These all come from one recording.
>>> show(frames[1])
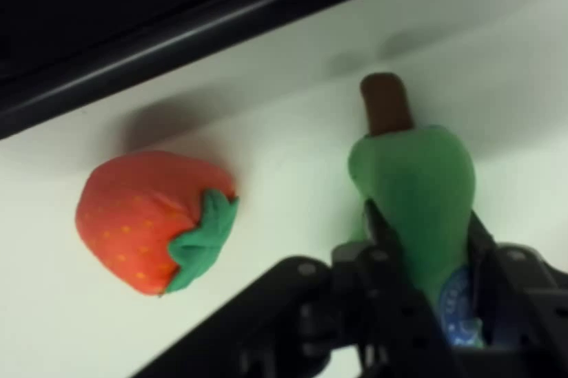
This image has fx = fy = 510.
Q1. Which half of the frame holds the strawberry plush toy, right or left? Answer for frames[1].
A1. Left.

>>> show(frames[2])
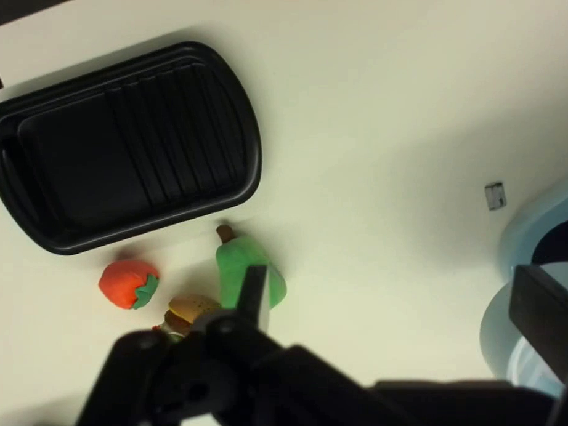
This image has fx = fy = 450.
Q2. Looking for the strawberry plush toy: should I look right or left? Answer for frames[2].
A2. Left.

